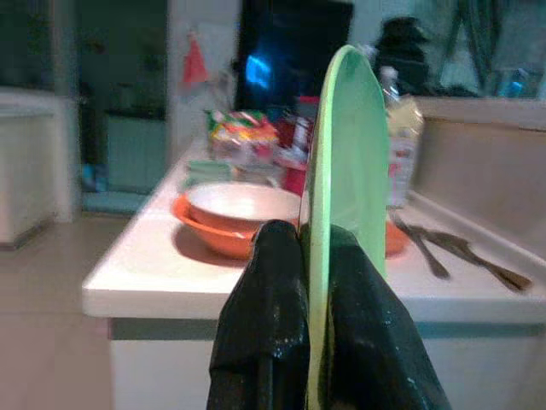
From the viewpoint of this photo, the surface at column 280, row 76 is 34.1 in away.
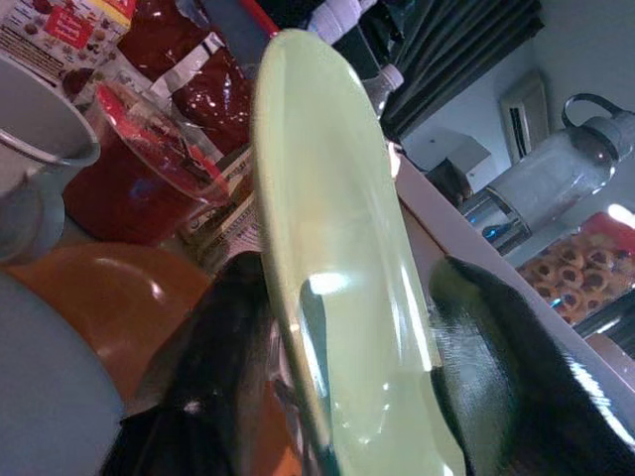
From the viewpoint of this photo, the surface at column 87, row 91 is 13.2 in away.
